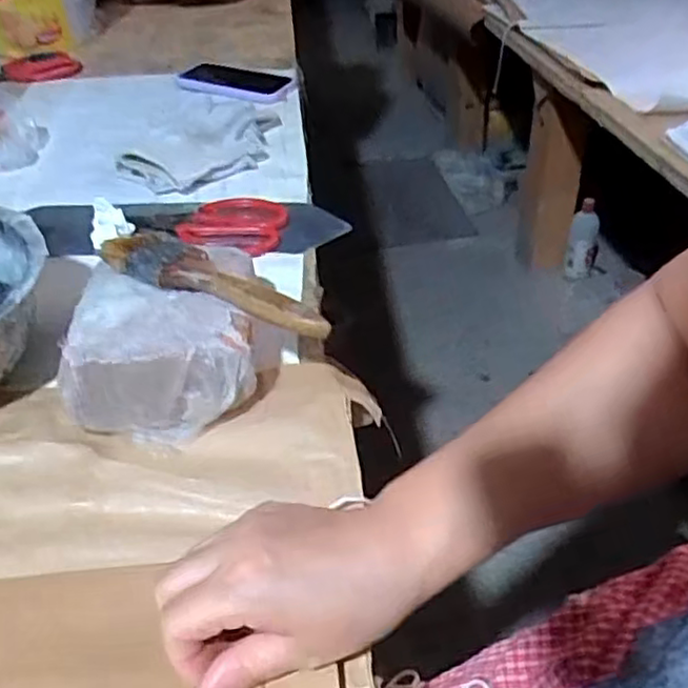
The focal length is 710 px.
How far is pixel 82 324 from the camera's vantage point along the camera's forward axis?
0.448 m

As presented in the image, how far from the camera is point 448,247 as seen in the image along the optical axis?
6.292 feet

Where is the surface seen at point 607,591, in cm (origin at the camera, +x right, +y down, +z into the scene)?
(15.7, 14.7, 42.4)

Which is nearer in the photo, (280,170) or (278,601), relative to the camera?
(278,601)

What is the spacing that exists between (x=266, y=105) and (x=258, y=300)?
0.549 meters

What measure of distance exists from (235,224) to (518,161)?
181.9 cm

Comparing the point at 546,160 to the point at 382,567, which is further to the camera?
the point at 546,160

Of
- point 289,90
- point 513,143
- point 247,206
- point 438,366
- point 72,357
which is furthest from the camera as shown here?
point 513,143

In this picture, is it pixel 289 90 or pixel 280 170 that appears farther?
pixel 289 90

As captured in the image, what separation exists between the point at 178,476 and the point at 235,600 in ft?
0.473

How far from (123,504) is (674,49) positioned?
1.470 metres

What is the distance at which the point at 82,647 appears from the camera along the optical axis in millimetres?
327

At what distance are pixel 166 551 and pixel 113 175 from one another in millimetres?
544

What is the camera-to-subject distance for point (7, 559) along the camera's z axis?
0.384 m

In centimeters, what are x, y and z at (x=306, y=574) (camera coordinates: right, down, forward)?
(-1.6, 9.6, 29.6)

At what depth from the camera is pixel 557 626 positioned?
418 mm

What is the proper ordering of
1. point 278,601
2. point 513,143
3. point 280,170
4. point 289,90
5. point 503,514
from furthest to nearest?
point 513,143, point 289,90, point 280,170, point 503,514, point 278,601

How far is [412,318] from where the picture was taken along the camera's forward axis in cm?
180.7

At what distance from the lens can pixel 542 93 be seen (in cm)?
147.9

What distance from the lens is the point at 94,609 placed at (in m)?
0.340

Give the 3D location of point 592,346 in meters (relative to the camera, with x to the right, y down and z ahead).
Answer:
(0.127, 0.001, 0.364)

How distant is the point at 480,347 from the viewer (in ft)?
5.844

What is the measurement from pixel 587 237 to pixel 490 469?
57.01 inches
